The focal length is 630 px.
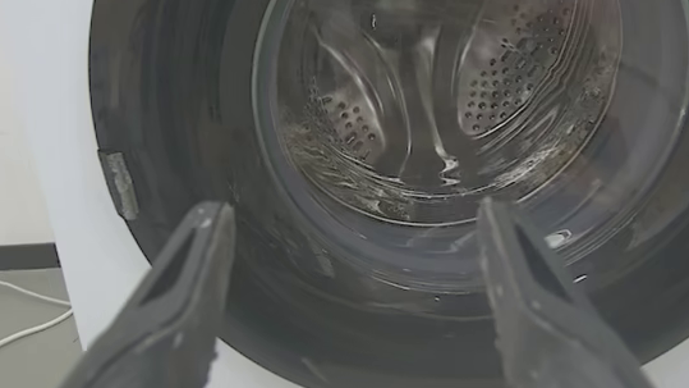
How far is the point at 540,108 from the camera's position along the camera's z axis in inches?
19.36

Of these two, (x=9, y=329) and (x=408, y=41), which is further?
(x=9, y=329)

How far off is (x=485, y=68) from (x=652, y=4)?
124 millimetres

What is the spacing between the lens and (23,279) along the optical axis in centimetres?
113.9

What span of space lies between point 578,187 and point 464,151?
9.7 centimetres

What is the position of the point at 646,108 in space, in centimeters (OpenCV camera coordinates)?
(22.8, -6.5, 46.5)

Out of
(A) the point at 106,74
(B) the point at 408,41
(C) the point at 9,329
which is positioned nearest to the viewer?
(A) the point at 106,74

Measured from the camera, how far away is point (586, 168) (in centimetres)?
50.4

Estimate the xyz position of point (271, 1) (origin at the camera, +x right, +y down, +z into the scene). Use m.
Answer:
(-0.047, -0.124, 0.405)

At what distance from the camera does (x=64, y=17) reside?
397mm

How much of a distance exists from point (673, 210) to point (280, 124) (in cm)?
29.3

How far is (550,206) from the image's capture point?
512 millimetres

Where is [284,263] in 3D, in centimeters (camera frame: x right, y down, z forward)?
(-4.3, 5.0, 46.2)

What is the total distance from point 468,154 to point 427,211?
59 millimetres

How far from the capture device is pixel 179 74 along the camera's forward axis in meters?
0.397

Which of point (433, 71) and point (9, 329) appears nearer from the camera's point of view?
point (433, 71)

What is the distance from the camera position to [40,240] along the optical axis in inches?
44.75

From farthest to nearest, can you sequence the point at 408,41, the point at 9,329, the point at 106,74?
the point at 9,329
the point at 408,41
the point at 106,74

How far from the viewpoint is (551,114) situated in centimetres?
49.4

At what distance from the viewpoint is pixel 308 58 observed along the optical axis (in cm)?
45.2

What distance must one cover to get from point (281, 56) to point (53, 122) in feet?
0.524

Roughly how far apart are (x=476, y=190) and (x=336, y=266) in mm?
134
